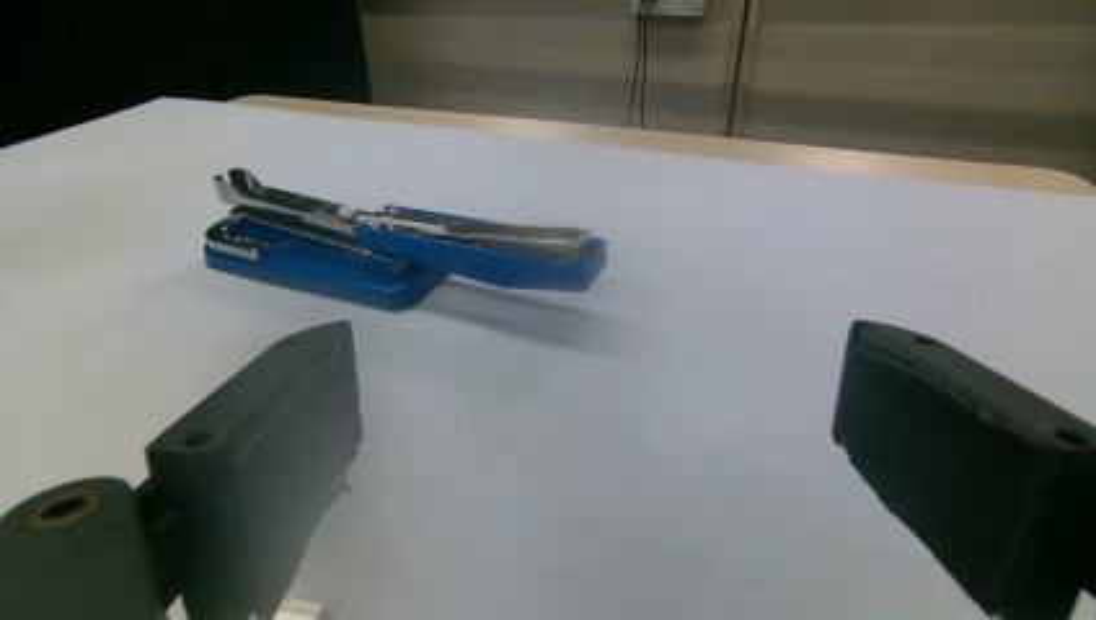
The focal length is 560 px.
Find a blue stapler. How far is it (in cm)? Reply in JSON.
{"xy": [368, 257], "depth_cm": 25.7}
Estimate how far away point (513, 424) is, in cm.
19.4
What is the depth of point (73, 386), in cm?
22.2
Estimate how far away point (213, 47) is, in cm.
96.7
